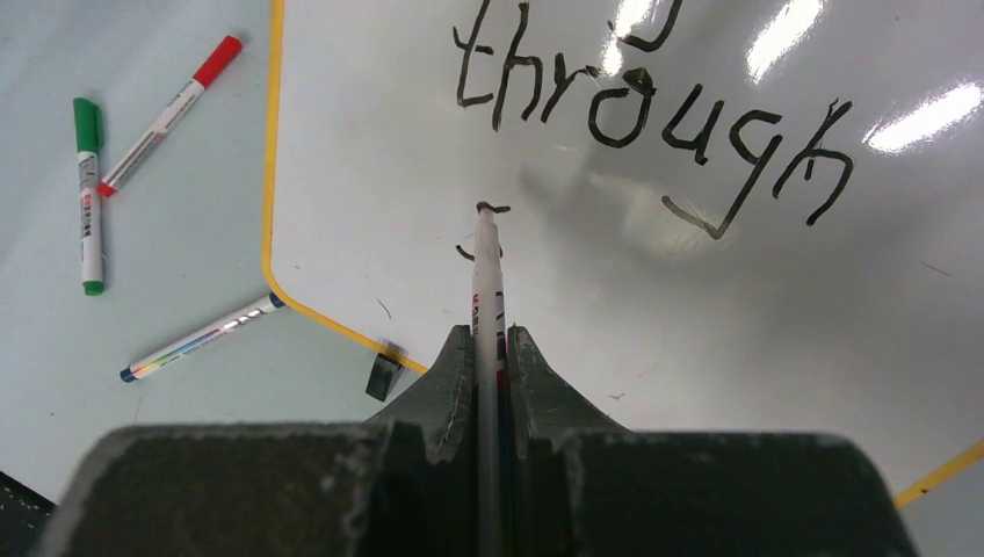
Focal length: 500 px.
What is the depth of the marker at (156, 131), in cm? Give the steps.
Actual size ≈ 14.1 cm
Opposite edges: (103, 194), (237, 38)
Size in pixels = √((237 - 103)² + (194 - 38)²) = 206 px
Depth = focal length · actual size / size in pixels = 500 · 14.1 / 206 = 34.2 cm
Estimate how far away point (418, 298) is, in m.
0.263
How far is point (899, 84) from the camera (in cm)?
15.5
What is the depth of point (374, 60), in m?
0.204
